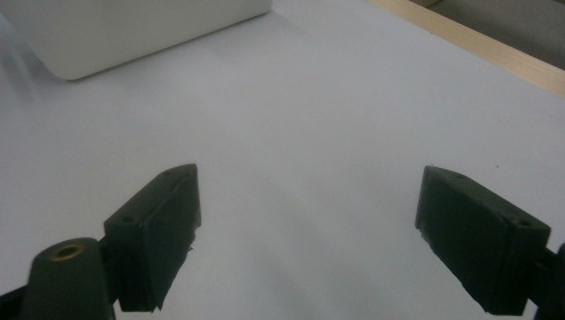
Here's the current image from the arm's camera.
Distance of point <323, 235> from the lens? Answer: 199 mm
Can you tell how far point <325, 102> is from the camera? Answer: 279 mm
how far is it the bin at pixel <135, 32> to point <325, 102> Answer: 202 mm
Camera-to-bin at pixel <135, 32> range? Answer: 287 mm
